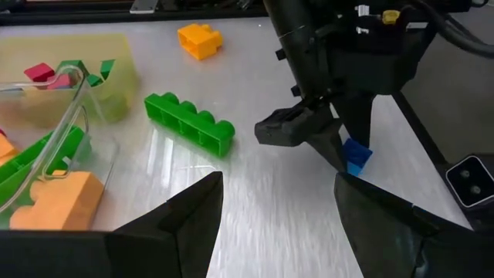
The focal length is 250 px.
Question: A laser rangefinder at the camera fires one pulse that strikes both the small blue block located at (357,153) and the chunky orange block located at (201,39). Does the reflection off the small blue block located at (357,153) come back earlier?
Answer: yes

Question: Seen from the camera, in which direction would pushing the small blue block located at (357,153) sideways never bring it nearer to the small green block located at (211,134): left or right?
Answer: right

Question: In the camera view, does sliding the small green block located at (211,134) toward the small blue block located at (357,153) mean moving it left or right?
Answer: right

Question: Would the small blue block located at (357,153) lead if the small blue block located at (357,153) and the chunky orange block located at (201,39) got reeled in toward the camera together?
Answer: yes

